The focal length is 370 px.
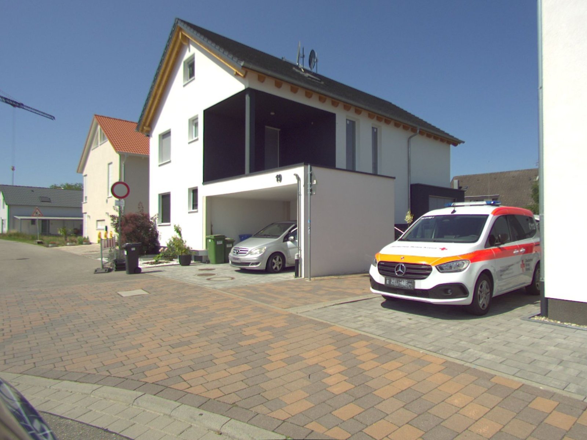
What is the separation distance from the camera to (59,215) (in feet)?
198

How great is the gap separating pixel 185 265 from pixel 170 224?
4300 millimetres

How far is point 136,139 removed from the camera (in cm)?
2585

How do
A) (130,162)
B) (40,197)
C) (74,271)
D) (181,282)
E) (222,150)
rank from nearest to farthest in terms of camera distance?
(181,282)
(74,271)
(222,150)
(130,162)
(40,197)

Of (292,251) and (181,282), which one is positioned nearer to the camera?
(181,282)

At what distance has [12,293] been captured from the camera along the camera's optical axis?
27.3 feet

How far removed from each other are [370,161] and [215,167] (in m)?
6.75

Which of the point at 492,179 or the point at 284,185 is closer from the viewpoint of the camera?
the point at 284,185

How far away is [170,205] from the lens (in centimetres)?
1686

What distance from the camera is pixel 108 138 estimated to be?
2419 centimetres

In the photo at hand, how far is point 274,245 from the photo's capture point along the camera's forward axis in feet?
35.6

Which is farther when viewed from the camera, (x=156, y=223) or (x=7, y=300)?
(x=156, y=223)

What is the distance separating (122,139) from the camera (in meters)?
24.8

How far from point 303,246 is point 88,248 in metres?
21.3

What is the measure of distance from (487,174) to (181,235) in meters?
52.4

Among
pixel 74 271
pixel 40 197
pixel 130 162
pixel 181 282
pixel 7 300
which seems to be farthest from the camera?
pixel 40 197

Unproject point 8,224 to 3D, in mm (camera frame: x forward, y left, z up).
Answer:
(55503, 42038, -699)

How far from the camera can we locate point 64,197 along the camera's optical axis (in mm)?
63175

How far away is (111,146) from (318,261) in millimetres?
19670

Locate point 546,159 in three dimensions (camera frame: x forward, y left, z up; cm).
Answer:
(523, -369, 86)

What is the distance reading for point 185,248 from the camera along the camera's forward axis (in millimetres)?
15462

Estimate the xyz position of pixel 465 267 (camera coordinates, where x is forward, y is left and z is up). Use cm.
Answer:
(535, -256, -69)

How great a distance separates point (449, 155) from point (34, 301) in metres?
20.4
